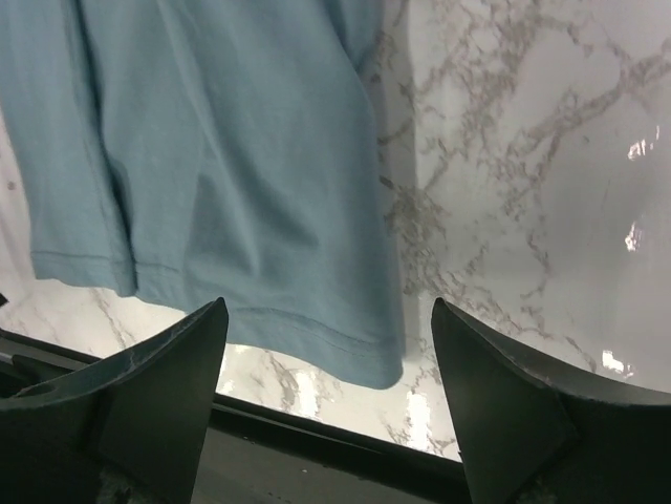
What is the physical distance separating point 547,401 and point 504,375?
1.7 centimetres

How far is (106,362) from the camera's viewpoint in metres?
0.09

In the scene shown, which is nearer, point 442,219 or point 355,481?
point 442,219

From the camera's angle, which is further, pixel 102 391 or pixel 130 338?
pixel 130 338

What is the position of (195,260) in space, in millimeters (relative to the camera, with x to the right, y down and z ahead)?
(-72, 4, 212)

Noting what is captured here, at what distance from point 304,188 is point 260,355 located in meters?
0.10

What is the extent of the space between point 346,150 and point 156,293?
0.17 metres

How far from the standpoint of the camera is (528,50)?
0.13 metres

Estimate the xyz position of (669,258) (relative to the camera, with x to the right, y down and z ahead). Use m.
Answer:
(0.103, 0.002, 0.125)

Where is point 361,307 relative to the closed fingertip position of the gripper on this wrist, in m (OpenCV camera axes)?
(0.013, 0.002, 0.022)

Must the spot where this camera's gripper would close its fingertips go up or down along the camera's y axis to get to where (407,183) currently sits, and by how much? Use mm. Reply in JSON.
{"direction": "up", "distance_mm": 48}

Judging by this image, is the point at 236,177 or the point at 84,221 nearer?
the point at 236,177

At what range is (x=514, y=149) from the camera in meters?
0.14

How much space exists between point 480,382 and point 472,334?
0.042 feet

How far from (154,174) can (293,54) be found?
11.1 cm

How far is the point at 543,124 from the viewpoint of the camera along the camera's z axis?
130 millimetres

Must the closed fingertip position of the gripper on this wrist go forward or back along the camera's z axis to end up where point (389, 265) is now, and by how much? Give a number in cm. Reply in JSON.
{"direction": "forward", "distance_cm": 2.2}

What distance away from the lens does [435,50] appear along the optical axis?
0.14 m

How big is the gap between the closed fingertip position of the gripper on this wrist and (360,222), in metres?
0.04

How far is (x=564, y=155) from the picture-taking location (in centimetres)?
13.0

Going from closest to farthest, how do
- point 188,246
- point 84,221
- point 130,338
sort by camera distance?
point 188,246 → point 84,221 → point 130,338

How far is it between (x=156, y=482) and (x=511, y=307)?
0.416 feet

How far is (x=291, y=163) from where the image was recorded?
0.18 meters

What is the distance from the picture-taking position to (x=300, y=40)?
0.524ft

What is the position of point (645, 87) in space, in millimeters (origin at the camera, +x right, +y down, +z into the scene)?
(89, -47, 116)

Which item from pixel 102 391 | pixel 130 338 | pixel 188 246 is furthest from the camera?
pixel 130 338

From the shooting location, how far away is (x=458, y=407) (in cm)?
11.7
